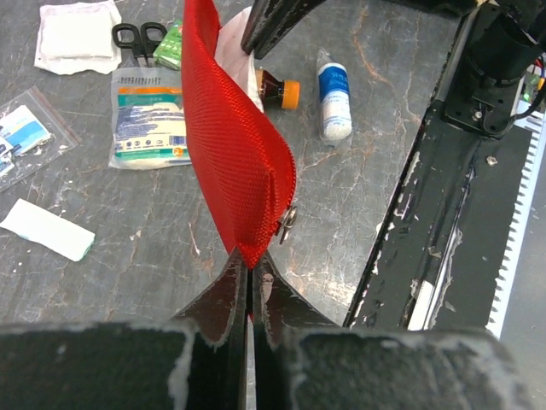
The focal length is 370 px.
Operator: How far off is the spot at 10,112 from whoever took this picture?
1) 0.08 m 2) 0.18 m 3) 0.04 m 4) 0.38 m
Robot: 4
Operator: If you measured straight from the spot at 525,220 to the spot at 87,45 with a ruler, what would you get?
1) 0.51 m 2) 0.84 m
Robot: 1
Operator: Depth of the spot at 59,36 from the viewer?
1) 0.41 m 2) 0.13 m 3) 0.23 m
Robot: 1
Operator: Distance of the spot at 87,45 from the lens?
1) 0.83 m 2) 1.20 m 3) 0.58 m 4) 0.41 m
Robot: 4
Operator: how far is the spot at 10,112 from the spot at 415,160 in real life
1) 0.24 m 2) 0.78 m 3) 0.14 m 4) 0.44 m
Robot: 4
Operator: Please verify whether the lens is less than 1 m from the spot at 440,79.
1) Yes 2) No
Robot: 1
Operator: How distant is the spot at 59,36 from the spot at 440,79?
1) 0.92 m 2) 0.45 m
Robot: 2
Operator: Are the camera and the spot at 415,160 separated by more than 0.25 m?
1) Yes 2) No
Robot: 1
